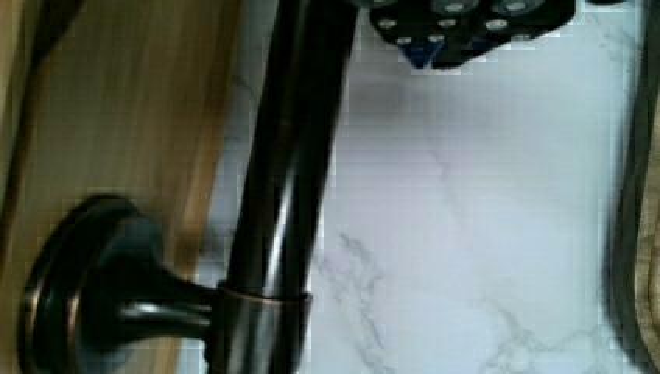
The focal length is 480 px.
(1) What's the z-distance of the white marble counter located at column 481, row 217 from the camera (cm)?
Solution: 20.1 cm.
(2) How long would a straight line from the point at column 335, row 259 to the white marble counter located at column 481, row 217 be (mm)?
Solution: 64 mm.
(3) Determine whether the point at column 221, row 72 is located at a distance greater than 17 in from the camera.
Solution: No.
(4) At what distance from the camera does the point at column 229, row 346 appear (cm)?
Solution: 10.2 cm.
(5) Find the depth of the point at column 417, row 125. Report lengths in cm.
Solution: 20.3 cm.
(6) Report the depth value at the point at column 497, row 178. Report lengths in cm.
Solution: 20.1 cm.
